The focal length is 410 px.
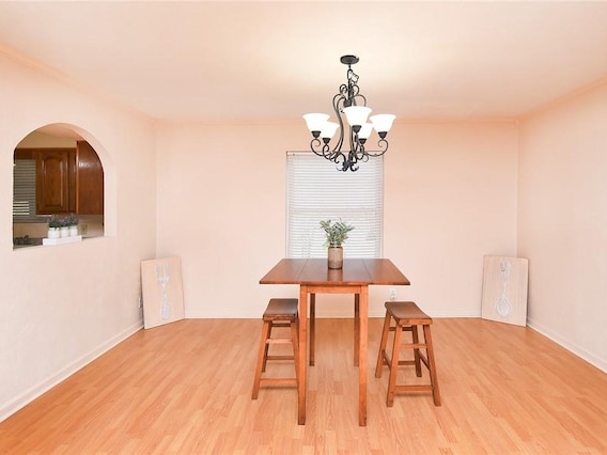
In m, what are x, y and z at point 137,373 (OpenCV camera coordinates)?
(-1.35, 1.18, 3.40)

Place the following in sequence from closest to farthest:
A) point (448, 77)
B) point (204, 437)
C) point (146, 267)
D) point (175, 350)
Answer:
point (204, 437)
point (448, 77)
point (175, 350)
point (146, 267)

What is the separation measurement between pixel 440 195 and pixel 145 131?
3.53 metres

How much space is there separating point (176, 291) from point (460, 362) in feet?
10.5

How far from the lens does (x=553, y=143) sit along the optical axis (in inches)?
161

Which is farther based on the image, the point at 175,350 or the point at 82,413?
the point at 175,350

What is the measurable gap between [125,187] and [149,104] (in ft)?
2.88

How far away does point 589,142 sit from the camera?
351 centimetres

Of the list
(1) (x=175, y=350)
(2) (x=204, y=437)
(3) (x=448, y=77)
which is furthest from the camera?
(1) (x=175, y=350)

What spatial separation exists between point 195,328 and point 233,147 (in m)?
2.15

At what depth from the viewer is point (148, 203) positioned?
15.9 feet

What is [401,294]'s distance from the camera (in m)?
4.95

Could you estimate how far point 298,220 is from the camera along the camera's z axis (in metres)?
5.06

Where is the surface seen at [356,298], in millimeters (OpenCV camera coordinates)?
(479, 640, 3702)

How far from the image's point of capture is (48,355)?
10.3 feet

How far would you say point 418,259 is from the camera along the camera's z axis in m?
4.95

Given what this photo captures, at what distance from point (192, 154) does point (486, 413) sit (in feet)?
13.3

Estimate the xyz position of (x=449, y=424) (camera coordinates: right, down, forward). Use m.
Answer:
(0.90, 1.22, 2.52)

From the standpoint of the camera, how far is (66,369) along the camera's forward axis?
3.33m

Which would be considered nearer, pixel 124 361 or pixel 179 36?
pixel 179 36

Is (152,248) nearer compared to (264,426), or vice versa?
(264,426)

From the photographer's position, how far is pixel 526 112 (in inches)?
174

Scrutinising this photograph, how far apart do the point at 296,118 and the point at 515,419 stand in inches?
141
